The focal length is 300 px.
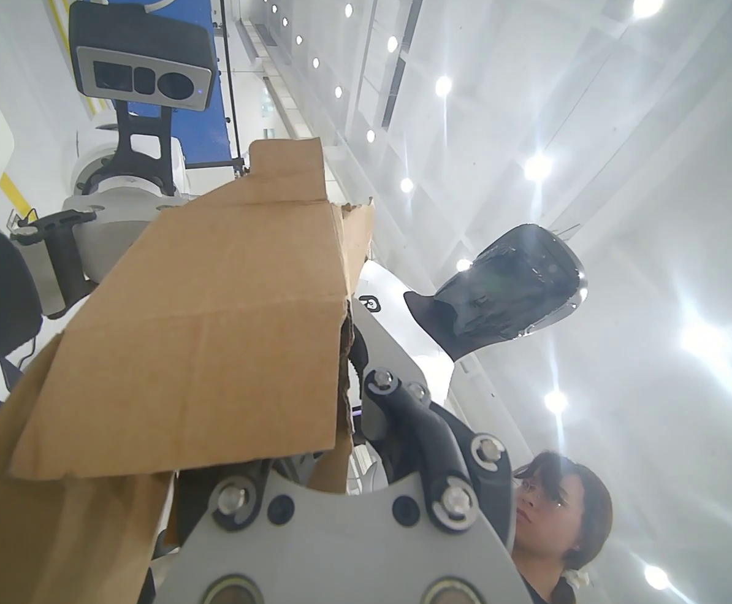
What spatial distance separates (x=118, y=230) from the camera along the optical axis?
0.152 meters

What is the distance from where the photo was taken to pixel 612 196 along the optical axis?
333.8cm

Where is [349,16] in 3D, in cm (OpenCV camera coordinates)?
(-27.9, -520.7, 508.7)

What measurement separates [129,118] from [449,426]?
256 millimetres

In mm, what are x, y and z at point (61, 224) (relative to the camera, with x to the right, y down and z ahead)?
(-153, -39, 130)

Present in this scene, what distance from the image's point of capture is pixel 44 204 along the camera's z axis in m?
1.369

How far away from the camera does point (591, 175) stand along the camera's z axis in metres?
3.455

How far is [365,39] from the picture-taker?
499.0 cm

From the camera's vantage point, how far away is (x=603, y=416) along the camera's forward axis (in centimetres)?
362.5

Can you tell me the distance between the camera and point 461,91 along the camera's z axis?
4.267 meters

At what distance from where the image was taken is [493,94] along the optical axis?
395.7 centimetres

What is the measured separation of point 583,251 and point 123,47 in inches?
180.23

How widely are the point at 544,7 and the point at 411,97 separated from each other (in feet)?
7.044

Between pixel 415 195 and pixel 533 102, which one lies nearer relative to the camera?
pixel 533 102

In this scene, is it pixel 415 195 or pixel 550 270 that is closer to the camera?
pixel 550 270

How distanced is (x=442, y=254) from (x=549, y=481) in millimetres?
4797
